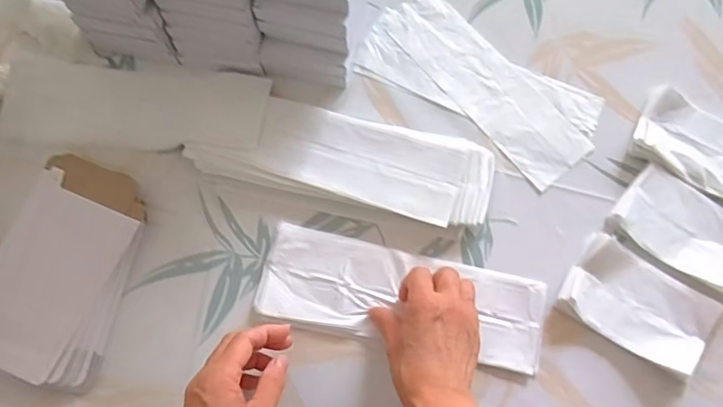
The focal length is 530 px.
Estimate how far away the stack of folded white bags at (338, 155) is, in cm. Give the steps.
Edges: (185, 145), (486, 212)
Physical span ≈ 29.6 cm
Apparent span = sqrt((486 - 185)^2 + (212 - 145)^2) = 308 px
Distance from the camera = focal length * physical span / apparent span = 530 * 29.6 / 308 = 50.9 cm
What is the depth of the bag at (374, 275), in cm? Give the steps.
Edges: (264, 266), (542, 330)
Physical span ≈ 25.7 cm
Apparent span = sqrt((542 - 264)^2 + (330 - 266)^2) = 285 px
Distance from the camera = focal length * physical span / apparent span = 530 * 25.7 / 285 = 47.8 cm
